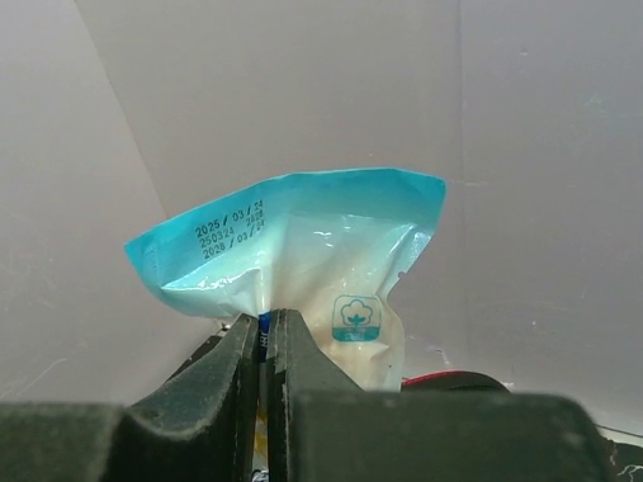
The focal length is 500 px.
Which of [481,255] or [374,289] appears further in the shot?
[481,255]

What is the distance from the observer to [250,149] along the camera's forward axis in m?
0.555

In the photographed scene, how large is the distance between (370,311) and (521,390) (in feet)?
1.464

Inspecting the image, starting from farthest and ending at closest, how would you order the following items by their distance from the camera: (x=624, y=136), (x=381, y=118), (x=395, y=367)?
(x=381, y=118) → (x=624, y=136) → (x=395, y=367)

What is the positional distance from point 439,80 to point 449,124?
38 mm

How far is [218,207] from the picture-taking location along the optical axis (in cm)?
12.8

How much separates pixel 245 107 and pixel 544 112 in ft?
0.949

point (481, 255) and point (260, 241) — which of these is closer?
point (260, 241)

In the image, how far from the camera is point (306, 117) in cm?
50.1

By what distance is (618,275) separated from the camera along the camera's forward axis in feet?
1.383

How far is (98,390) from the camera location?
0.614 meters

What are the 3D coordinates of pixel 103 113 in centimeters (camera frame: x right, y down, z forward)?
(-26.3, -15.4, 59.2)

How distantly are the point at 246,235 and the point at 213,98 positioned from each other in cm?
44.9

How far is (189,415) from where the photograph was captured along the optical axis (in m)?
0.069

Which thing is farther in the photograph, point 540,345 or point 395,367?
point 540,345

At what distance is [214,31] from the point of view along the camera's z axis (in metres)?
0.499

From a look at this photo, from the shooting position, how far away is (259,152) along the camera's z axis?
55.2 cm

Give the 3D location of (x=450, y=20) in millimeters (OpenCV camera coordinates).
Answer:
(99, -169, 396)

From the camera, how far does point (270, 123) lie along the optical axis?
0.524 m

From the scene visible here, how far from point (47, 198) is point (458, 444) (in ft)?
1.977

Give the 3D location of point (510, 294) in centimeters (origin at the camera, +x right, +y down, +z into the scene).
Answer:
(17.9, 5.2, 48.2)

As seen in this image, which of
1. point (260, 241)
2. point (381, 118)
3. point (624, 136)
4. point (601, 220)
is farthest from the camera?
point (381, 118)

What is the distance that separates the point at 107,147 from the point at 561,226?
504mm
